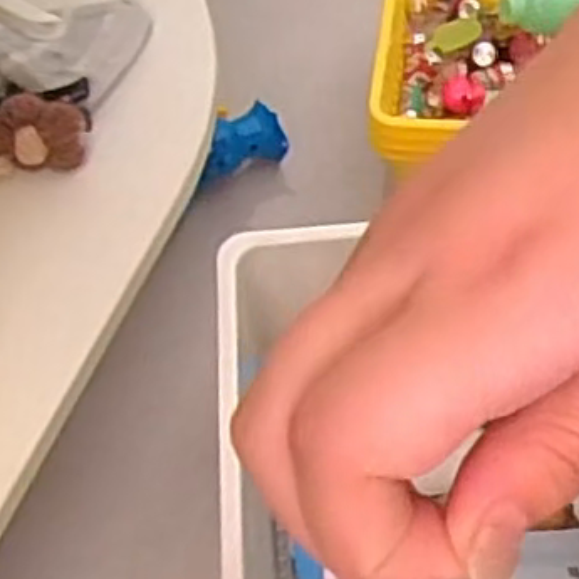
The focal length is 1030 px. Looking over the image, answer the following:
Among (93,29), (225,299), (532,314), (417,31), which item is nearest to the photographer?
(532,314)

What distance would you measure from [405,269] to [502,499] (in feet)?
0.14

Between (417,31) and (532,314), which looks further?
(417,31)

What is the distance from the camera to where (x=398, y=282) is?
166 mm

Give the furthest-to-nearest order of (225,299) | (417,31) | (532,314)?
(417,31) > (225,299) > (532,314)

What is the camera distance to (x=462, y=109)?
47.8 centimetres

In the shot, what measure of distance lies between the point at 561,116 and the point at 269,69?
42.0cm

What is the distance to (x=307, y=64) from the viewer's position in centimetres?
57.9

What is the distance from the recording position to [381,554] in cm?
16.0

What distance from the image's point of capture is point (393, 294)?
166 millimetres

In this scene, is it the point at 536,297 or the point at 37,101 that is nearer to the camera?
the point at 536,297

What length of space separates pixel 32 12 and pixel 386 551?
0.34 meters

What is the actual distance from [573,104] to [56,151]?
25.8 centimetres

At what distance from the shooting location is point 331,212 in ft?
1.81

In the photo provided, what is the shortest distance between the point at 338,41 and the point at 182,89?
0.585 feet

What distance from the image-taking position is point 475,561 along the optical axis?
164mm

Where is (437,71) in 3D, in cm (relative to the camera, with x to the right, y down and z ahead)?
(6.8, -10.0, 47.5)

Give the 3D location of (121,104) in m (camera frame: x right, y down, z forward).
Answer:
(-0.066, -0.073, 0.416)

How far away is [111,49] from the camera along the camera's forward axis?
0.42 meters

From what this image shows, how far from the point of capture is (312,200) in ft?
1.82

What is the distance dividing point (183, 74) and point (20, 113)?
7.4 centimetres

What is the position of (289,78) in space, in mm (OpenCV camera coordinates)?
(0, -117, 577)

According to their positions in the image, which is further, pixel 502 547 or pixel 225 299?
pixel 225 299
